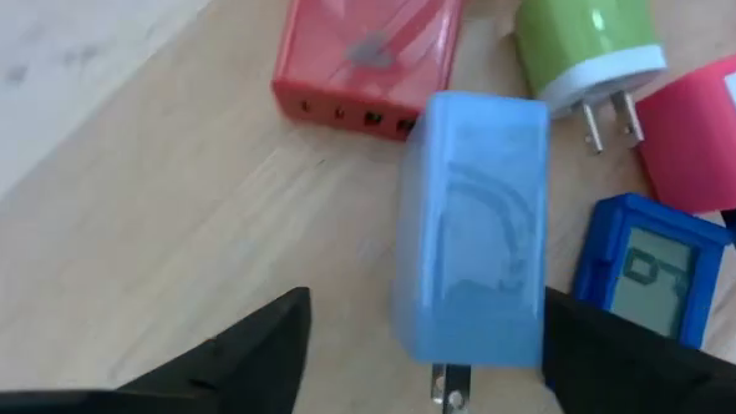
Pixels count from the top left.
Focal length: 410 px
Query: Does a leftward nudge carry the green charger toward the centre or away from the centre of the image?
Result: Toward the centre
Query: Is the green charger in the direction the gripper goes when it moves left in the camera image?
Result: No
